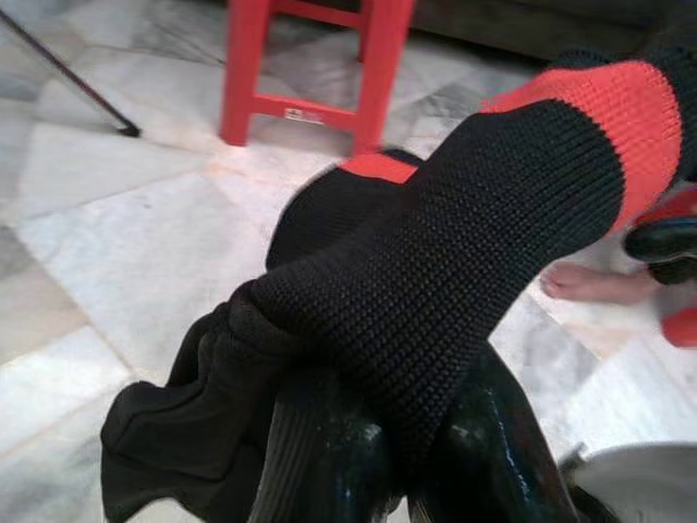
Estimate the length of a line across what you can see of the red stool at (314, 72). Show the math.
True size ~ 28.6 cm
Opposite edges: (227, 67), (393, 77)
Size in pixels = sqrt((393 - 227)**2 + (77 - 67)**2) = 166 px
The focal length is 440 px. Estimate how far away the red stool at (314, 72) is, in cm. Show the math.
Depth = focal length * true size / size in pixels = 440 * 28.6 / 166 = 75.8 cm
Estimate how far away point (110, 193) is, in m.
0.80
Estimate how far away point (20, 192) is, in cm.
76.2
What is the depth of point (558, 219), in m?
0.06
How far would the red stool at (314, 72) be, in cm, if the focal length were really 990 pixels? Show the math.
Depth = focal length * true size / size in pixels = 990 * 28.6 / 166 = 170.6 cm
